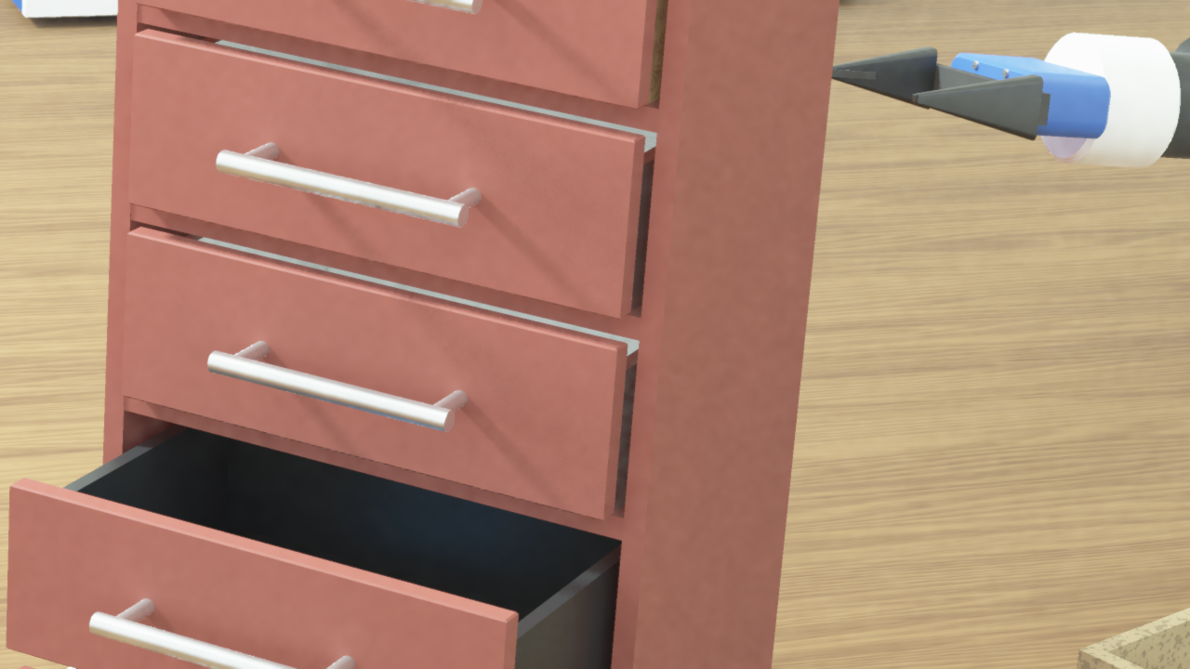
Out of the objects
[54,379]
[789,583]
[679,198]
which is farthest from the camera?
[54,379]

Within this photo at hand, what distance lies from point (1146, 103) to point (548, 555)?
1.371 ft

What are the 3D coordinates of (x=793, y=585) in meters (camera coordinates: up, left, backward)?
(-0.154, -0.121, -2.246)

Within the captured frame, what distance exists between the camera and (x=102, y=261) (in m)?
2.705

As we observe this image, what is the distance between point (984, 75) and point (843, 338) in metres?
0.678

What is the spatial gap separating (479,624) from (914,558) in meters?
0.663

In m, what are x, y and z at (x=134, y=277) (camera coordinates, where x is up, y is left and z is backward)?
(0.029, 0.230, -1.840)

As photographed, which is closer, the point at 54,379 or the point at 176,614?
the point at 176,614

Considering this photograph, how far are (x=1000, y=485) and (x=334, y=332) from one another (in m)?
0.750

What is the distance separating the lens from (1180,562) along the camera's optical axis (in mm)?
2326

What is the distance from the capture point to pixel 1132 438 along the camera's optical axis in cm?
252.6

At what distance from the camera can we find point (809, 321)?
269.8cm

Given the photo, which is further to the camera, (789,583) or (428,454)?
(789,583)

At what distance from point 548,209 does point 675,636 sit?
24.4cm

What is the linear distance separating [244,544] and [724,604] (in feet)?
0.913

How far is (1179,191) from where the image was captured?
3.071 m

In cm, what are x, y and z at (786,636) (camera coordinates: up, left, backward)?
(-17.8, -11.4, -217.7)

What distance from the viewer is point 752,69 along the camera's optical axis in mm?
1761

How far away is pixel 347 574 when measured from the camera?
5.624 feet

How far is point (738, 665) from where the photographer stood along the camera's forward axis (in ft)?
6.322

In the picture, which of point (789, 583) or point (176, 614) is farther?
point (789, 583)

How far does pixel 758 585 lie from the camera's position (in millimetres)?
1928

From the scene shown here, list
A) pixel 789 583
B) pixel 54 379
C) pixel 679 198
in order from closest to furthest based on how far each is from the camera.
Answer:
pixel 679 198
pixel 789 583
pixel 54 379
